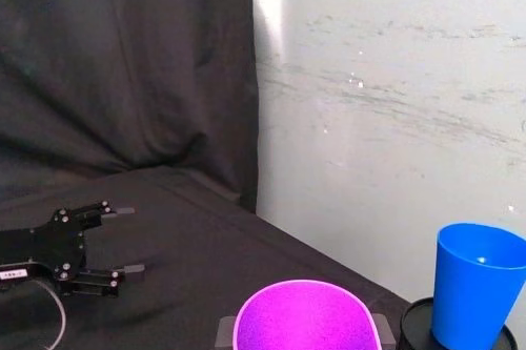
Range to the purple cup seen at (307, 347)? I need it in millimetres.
The depth is 169 millimetres.

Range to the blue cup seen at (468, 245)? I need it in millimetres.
The depth is 317 millimetres.

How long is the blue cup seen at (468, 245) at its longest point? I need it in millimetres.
around 96 millimetres

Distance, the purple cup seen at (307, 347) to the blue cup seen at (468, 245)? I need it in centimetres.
approx 20.2 centimetres

